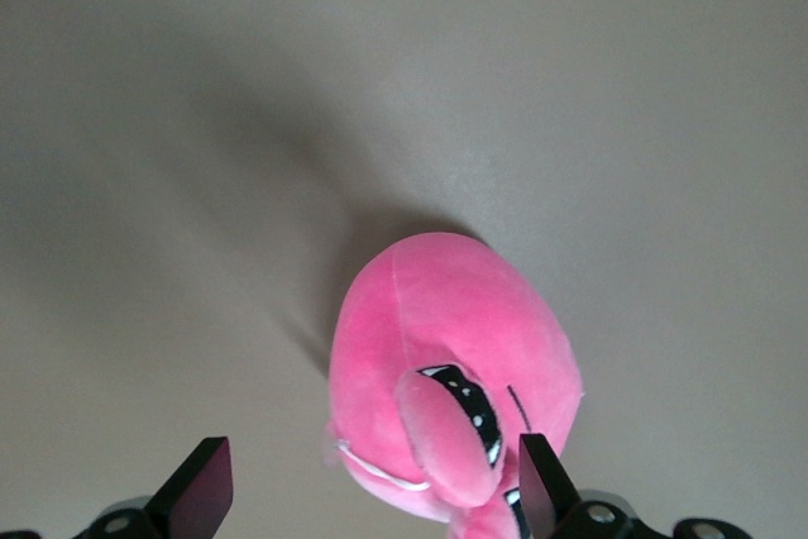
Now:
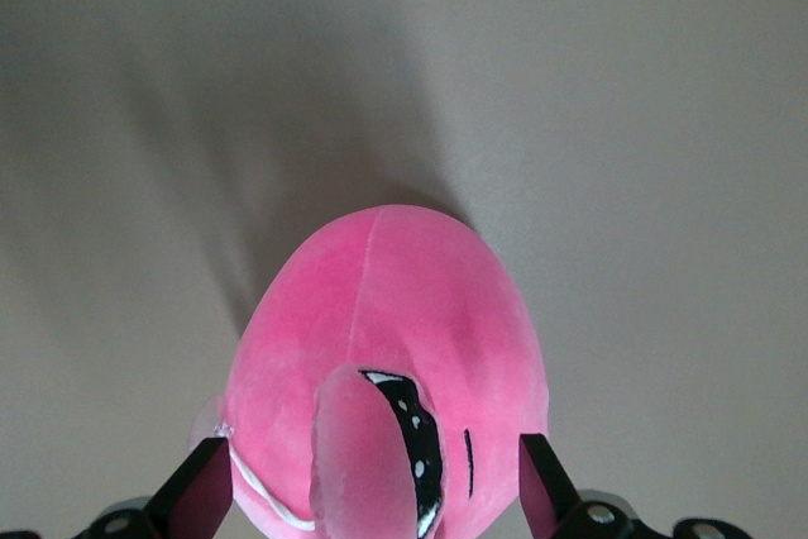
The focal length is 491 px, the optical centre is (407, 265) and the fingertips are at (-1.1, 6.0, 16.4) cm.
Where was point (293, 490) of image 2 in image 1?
[404, 466]
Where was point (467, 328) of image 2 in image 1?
[484, 315]
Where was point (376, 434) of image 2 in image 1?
[440, 407]
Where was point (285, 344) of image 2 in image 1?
[362, 371]
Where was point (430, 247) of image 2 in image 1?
[439, 266]
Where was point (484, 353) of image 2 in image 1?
[503, 328]
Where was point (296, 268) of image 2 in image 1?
[350, 314]
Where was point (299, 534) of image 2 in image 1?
[419, 494]
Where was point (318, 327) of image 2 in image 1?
[380, 351]
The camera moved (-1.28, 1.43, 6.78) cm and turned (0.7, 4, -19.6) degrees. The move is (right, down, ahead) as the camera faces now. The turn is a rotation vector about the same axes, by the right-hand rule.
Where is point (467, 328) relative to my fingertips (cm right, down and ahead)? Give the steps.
In image 1: (484, 315)
Lens distortion: small
Without the rotation = (484, 315) rotated by (-0.7, -4, 19.6) degrees = (428, 338)
Parallax in x = 428 - 467 = -39 px
Pixels from centre = 428 - 407 = 21 px
Depth = (focal length * move right - pixels from centre * move ahead) / parallax = (491 * (-1.28) - 21 * 6.78) / (-39) = (-628.48 - 142.38) / (-39) = -770.86 / (-39) = 19.8 cm
Right of the camera = (x - centre x) * depth / focal length = (467 - 407) * 19.8 / 491 = 2.4 cm
Down from the camera = (y - centre y) * depth / focal length = (328 - 265) * 19.8 / 491 = 2.5 cm
From the fingertips = (right, down, depth) - fingertips = (2.4, 2.5, 19.8) - (-1.1, 6.0, 16.4) = (3.5, -3.5, 3.4) cm
Would closing now pinch that exact spot? no
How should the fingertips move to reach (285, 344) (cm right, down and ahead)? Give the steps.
In image 1: (362, 371)
Lens distortion: small
Without the rotation = (362, 371) rotated by (-0.7, -4, 19.6) degrees = (293, 351)
Parallax in x = 293 - 285 = 8 px, too small to triangulate
Depth by eye ≈ 17.4 cm
Right of the camera = (x - centre x) * depth / focal length = (285 - 407) * 17.4 / 491 = -4.3 cm
Down from the camera = (y - centre y) * depth / focal length = (344 - 265) * 17.4 / 491 = 2.8 cm
From the fingertips = (right, down, depth) - fingertips = (-4.3, 2.8, 17.4) - (-1.1, 6.0, 16.4) = (-3.2, -3.2, 1.0) cm
Would closing now pinch that exact spot? no
